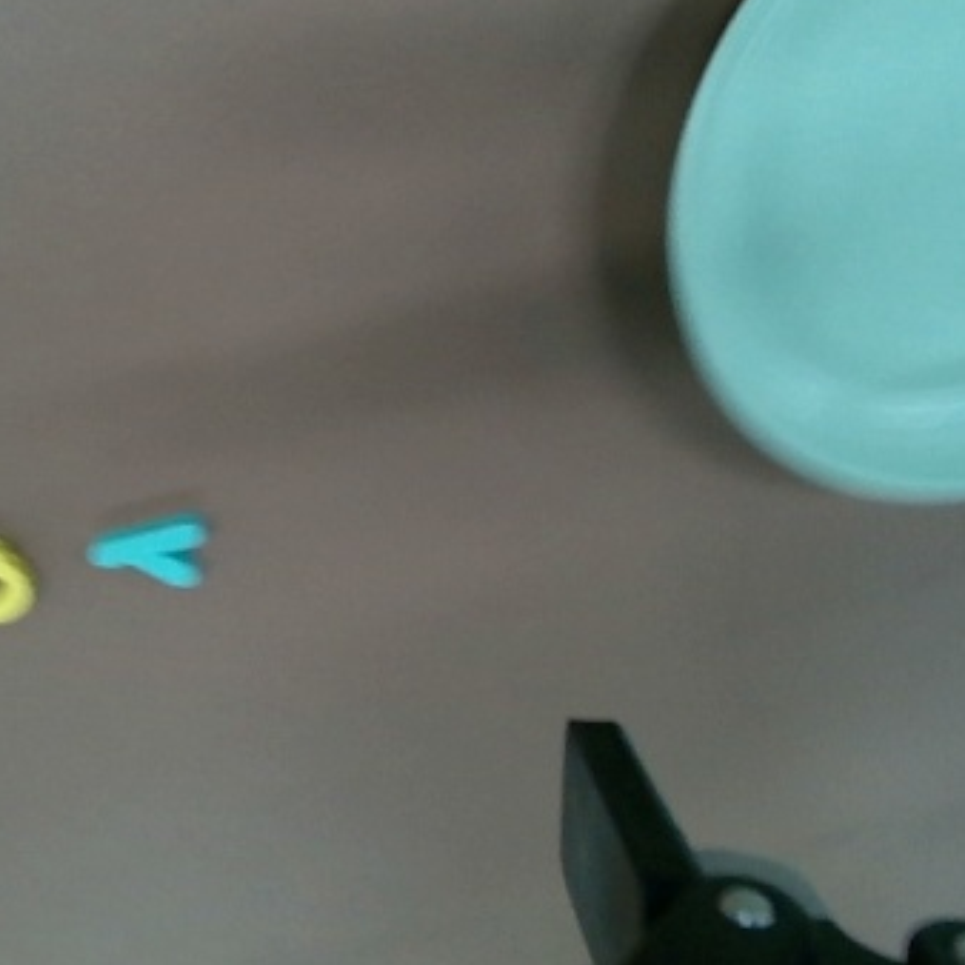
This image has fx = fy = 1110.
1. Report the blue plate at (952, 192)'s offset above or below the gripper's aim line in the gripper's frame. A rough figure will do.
You'd move 8 centimetres up.
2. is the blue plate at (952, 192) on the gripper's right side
Yes
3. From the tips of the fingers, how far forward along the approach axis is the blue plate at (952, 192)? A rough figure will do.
17 centimetres in the pointing direction.
